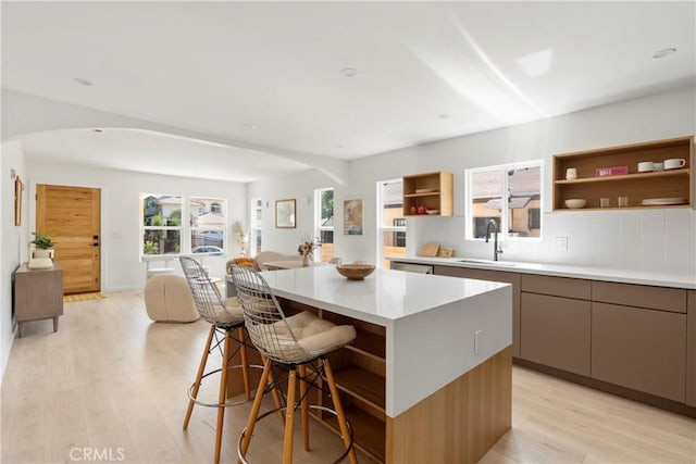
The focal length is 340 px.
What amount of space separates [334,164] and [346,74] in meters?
3.03

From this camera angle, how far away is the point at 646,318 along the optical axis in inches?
95.3

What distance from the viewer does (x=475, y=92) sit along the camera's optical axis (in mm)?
2869

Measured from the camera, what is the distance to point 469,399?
5.63ft

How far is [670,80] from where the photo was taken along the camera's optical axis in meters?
2.60

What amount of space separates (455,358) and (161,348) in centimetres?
320

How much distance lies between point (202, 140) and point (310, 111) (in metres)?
1.55

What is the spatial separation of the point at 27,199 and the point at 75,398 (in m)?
5.17

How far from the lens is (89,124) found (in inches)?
127

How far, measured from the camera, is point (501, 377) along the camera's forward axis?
6.56 ft

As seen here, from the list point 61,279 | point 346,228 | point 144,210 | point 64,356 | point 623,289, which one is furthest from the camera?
point 144,210

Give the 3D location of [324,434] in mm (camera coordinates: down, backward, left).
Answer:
(1241, -2105, 143)

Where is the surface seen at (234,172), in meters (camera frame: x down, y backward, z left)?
(-1.24, -7.11, 2.35)

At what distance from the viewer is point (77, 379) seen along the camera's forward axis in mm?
2828

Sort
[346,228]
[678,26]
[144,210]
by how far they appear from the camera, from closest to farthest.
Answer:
[678,26], [346,228], [144,210]

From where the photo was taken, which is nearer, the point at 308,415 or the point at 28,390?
the point at 308,415

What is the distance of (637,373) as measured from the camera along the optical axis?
247cm

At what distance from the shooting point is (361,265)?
222cm

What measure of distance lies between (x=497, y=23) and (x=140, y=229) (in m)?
7.50

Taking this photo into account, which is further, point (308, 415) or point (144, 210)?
point (144, 210)

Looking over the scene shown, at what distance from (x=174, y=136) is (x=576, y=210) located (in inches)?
164

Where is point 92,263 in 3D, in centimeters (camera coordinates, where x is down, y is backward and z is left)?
(62, -671, 499)

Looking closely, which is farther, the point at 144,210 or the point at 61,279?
the point at 144,210
